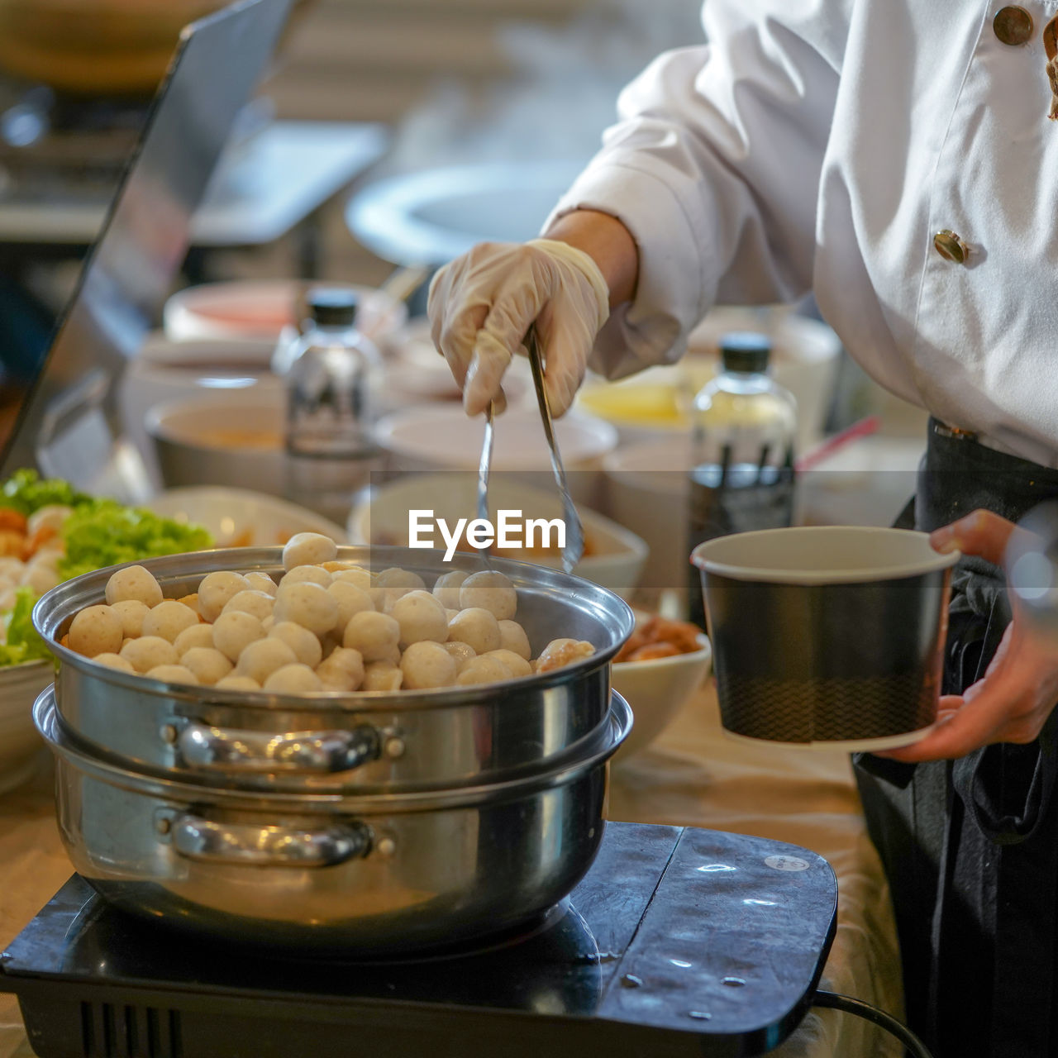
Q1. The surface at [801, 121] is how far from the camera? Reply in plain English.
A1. 128.8 cm or so.

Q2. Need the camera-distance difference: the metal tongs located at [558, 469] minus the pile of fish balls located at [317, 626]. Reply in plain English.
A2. About 13.6 cm further away.

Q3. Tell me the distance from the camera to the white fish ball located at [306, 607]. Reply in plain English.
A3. It's roughly 89.7 cm from the lens.

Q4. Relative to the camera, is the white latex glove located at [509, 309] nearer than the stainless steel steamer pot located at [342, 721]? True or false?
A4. False.

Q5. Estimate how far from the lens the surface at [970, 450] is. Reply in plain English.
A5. Depth: 114.7 cm.

